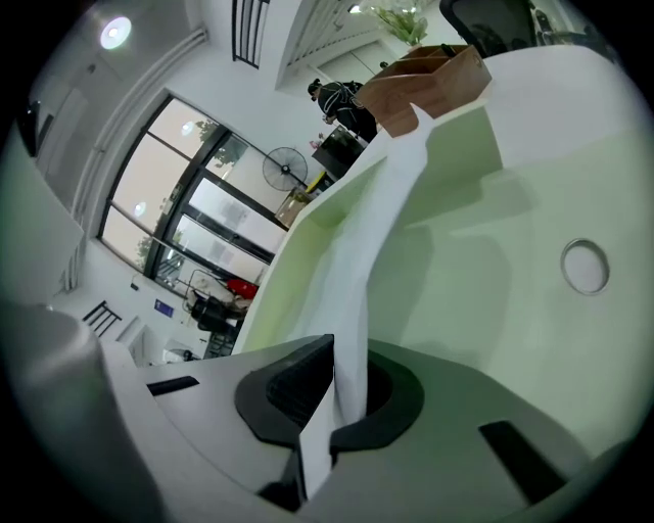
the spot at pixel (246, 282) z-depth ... 3.1 metres
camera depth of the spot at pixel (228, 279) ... 2.9 metres
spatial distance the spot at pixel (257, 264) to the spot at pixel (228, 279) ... 0.7 metres
